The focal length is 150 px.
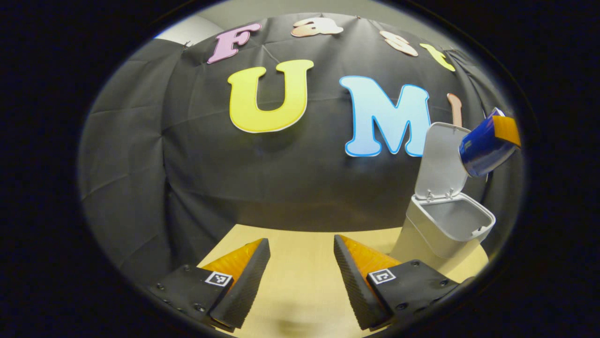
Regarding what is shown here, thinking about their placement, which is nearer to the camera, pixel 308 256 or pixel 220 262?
pixel 220 262

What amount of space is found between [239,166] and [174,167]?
16.78 inches

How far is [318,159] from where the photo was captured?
0.535 m

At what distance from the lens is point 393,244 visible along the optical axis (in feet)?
1.562

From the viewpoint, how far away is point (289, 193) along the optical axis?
58.1 centimetres

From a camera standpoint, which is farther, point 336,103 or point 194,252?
point 194,252

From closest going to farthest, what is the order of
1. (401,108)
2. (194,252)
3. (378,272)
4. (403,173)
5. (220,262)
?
(378,272) → (220,262) → (401,108) → (403,173) → (194,252)

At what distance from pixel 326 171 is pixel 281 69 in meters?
0.491

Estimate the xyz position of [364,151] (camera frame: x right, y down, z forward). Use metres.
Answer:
(0.230, -0.085, 0.495)

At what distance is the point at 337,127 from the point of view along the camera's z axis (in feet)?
1.638

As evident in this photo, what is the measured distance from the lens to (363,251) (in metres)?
0.101

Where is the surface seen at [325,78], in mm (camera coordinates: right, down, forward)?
(96, -403, 453)

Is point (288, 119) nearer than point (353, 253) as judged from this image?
No

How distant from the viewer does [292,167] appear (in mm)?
551

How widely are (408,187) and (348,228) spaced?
1.102 ft

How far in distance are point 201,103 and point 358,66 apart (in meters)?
0.700

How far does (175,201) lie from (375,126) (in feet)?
3.596

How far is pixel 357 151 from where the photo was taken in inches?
19.68

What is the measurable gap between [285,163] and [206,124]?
401mm

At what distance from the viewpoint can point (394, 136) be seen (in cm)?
45.8

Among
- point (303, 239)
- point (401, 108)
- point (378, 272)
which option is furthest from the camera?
point (303, 239)

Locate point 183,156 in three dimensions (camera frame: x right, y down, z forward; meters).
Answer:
(-0.574, -0.092, 0.574)

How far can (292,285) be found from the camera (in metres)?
0.339
